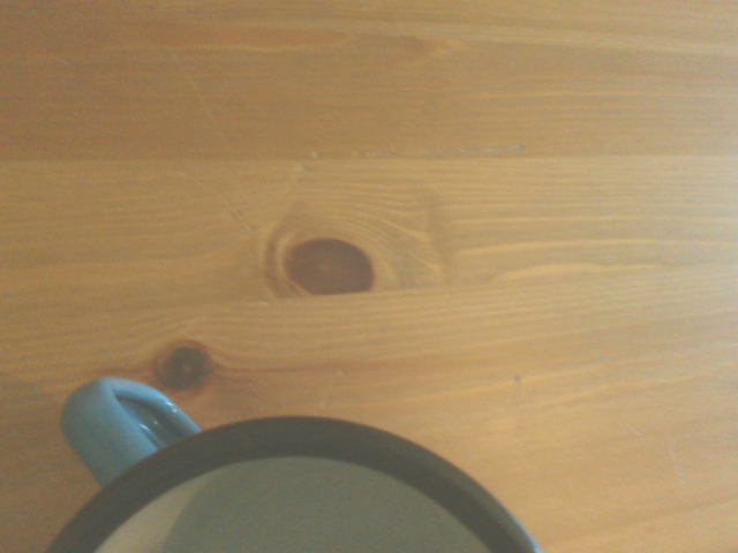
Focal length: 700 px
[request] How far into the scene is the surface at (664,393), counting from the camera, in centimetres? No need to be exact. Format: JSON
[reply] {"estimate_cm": 28}
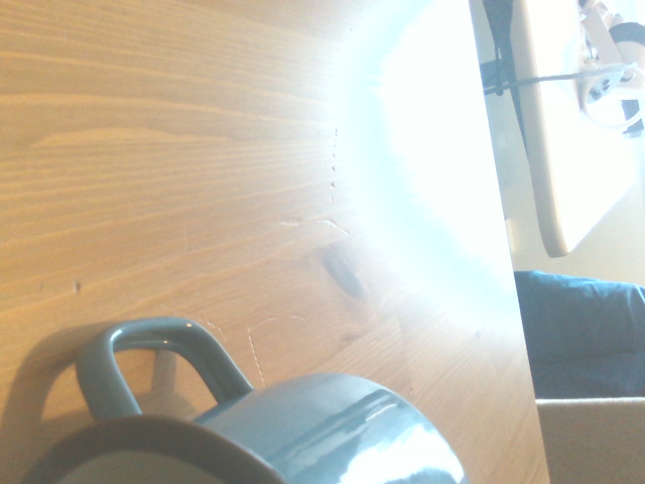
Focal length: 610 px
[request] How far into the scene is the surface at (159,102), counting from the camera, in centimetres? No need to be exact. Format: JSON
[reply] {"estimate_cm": 19}
